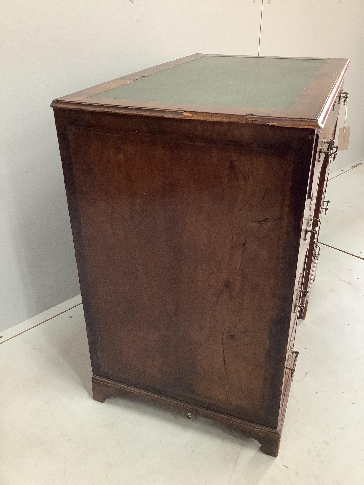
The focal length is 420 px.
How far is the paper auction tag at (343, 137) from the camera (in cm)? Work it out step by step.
Opposite edges: (346, 126), (344, 150)
True size ≈ 10.3 cm
Size in pixels = √((346 − 344)² + (150 − 126)²) = 24 px
Depth = focal length × true size ÷ size in pixels = 420 × 10.3 ÷ 24 = 180.2 cm
